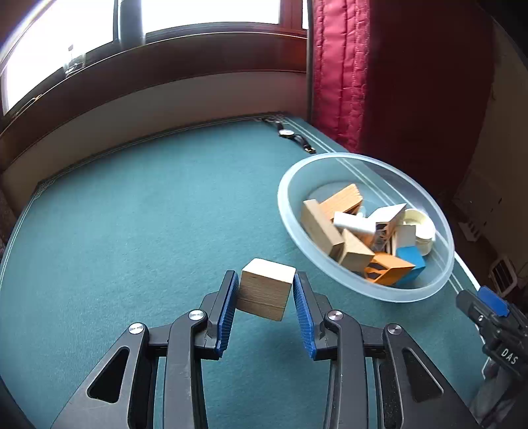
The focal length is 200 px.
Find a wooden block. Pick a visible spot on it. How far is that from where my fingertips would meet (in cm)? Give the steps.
Where the fingertips would meet: pixel (263, 275), depth ≈ 13.1 cm
Wooden block: pixel (266, 289), depth ≈ 11.3 cm
Ahead = object depth − fingertip depth = 11.3 − 13.1 = -1.8 cm
Right of the fingertips ≈ 0.2 cm
Down from the fingertips ≈ 0.4 cm
Straight-line distance = √(ahead² + right² + down²) = √((-1.8)² + 0.2² + 0.4²) = 1.9 cm
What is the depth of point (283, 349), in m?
0.133
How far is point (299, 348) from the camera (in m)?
0.134
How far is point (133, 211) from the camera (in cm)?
23.1
